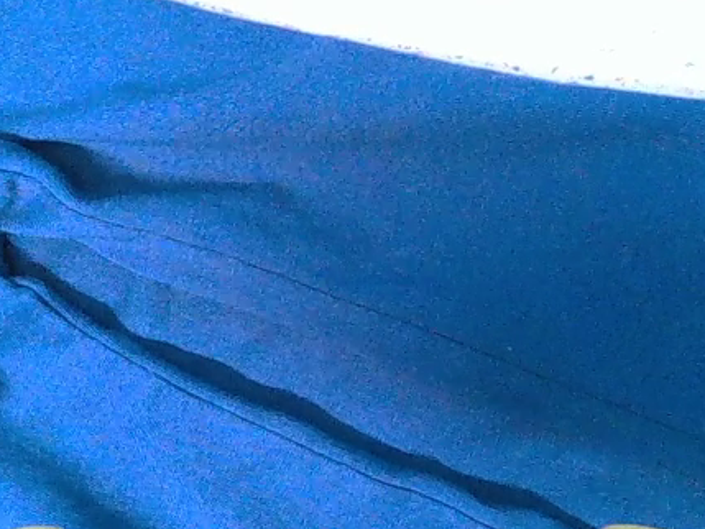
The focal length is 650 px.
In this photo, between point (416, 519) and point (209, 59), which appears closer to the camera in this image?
point (416, 519)

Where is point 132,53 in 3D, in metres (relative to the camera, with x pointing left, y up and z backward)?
(0.067, 0.064, -0.199)

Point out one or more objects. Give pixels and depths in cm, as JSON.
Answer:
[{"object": "seam ridge", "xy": [276, 419], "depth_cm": 17.2}]

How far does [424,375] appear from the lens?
0.553ft

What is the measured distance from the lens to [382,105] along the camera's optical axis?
0.602 feet

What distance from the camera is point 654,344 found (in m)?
0.160

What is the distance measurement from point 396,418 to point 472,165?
0.070m

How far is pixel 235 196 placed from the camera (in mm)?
186

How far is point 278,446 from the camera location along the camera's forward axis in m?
0.171

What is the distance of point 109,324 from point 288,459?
6.7cm

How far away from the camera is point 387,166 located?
180 mm

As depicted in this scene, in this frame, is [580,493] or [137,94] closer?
[580,493]

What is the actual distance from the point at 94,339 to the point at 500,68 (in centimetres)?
13.9

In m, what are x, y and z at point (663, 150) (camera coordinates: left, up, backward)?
(-0.079, 0.029, -0.169)

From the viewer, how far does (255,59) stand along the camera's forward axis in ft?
0.631

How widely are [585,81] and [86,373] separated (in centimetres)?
16.2

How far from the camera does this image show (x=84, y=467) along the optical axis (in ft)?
0.587
